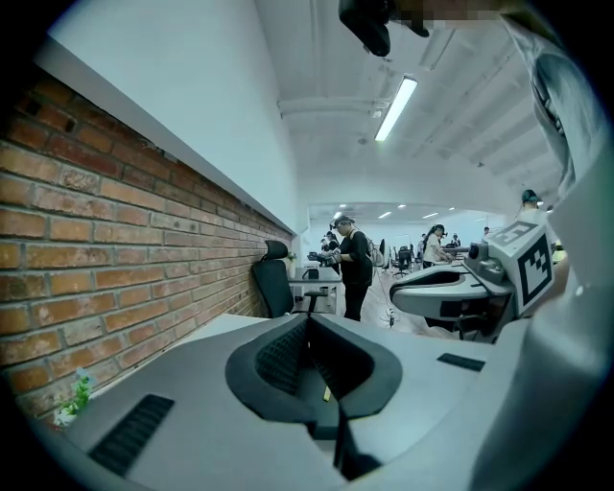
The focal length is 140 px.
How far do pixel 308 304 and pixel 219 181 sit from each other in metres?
2.915

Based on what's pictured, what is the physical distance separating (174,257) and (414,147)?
180.08 inches

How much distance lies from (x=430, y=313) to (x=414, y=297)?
2.3 centimetres

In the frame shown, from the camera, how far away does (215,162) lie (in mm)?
495

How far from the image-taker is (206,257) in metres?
0.635

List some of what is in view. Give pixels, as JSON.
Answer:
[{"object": "strip light", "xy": [395, 108]}]

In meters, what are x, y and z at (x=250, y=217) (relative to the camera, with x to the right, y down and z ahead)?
(-0.492, -0.235, 1.172)

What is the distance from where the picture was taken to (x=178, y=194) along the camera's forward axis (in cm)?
45.4

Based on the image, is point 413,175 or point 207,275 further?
point 413,175

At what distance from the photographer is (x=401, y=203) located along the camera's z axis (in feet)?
10.618

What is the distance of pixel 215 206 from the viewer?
27.68 inches

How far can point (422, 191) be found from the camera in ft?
10.263

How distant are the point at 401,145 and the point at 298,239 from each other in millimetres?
3382

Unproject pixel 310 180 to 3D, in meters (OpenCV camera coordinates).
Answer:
(0.045, -1.543, 3.303)

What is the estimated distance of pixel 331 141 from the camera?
2647 millimetres

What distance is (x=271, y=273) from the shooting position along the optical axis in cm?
131.5

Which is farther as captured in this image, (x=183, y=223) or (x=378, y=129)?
(x=378, y=129)

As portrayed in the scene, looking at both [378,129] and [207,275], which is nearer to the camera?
[207,275]
